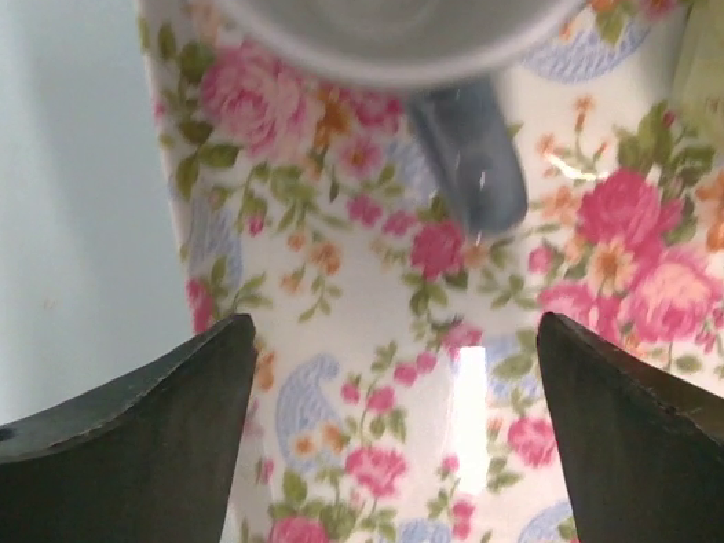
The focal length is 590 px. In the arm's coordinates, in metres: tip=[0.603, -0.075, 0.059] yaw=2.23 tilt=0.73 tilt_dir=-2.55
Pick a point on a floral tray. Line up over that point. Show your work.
Floral tray: at (399, 484)
Where the gripper would land: (390, 296)
Offset right in the image: about 0.003 m
Offset up in the image: about -0.064 m
Image right, in the arm's axes = (cos(yaw), sin(yaw)) = (cos(2.23), sin(2.23)) = (-0.612, 0.790)
Image up, in the arm's axes = (-sin(yaw), cos(yaw)) = (-0.790, -0.612)
Move = offset right * image right + offset up * image up = 0.003 * (-0.612, 0.790) + (-0.064) * (-0.790, -0.612) = (0.049, 0.042) m
Goal = tip + move = (0.603, -0.075) + (0.049, 0.042) = (0.652, -0.033) m
Length of the move = sqrt(0.049^2 + 0.042^2) = 0.065 m
Lined up to begin with (within 0.02 m)? 0.065 >= 0.02, so no
